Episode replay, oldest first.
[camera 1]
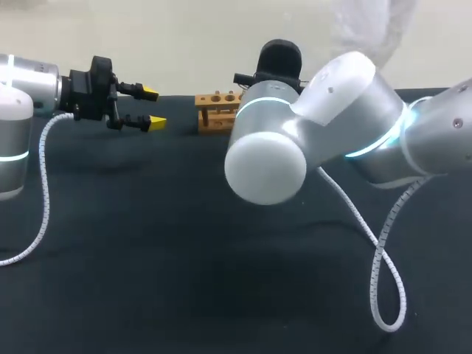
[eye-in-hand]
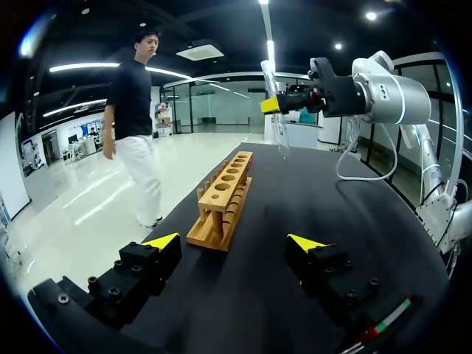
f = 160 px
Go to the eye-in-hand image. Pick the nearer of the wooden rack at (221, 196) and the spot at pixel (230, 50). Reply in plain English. That would be the wooden rack at (221, 196).
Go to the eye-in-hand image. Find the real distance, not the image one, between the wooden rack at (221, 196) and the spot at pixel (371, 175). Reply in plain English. Close to 0.64 m.
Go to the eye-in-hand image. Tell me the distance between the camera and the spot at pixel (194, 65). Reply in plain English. Maybe 4.08 m.
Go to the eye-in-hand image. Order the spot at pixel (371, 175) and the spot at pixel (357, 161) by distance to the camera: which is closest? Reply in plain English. Looks like the spot at pixel (371, 175).
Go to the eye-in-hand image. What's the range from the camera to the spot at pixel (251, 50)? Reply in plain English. 3.22 m.
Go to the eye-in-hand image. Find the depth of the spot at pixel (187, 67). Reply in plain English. About 4.09 m.
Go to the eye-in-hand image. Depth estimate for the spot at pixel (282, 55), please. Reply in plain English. It's 3.30 m away.
